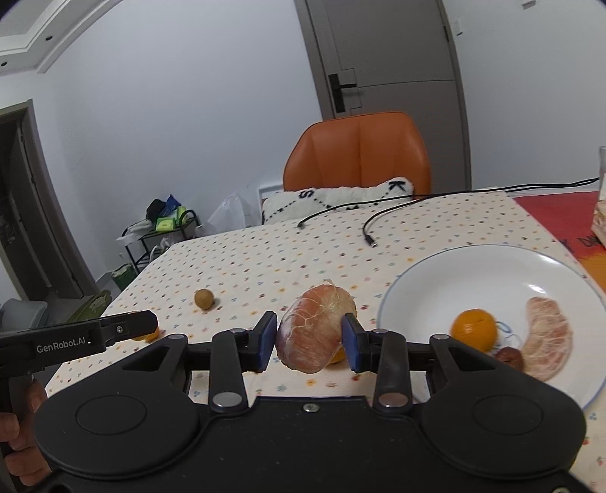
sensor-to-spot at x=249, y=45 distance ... 53.0 inches
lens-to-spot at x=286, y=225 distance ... 21.0 inches
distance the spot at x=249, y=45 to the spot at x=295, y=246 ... 61.3 inches
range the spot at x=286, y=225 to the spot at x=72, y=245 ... 102.3 inches
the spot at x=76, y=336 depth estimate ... 4.2 inches
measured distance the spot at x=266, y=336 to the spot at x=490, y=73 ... 59.8 inches
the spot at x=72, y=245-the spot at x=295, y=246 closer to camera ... The spot at x=295, y=246
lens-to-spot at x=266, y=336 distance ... 4.4 inches
